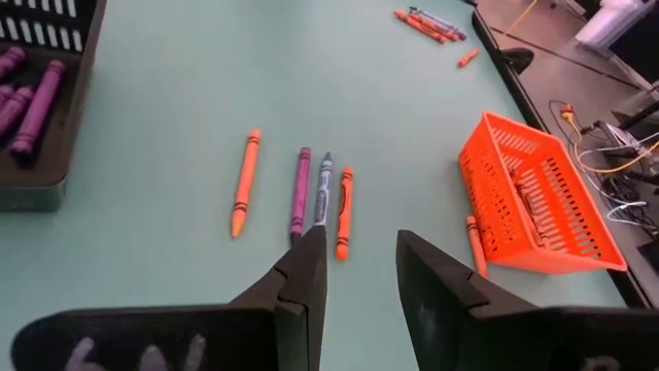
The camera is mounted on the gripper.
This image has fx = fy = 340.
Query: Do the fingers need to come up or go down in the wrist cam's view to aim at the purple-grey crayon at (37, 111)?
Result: up
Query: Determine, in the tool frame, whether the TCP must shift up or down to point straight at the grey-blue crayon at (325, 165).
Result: down
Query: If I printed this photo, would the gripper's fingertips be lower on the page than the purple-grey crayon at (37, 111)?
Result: yes
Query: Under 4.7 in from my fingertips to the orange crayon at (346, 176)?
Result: no
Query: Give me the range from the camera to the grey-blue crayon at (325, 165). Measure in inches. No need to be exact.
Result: 11
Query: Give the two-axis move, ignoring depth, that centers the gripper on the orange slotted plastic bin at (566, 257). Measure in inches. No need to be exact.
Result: right by 7, down by 4
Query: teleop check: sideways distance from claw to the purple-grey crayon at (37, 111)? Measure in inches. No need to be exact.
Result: left by 8
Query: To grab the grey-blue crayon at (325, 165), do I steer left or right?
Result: left
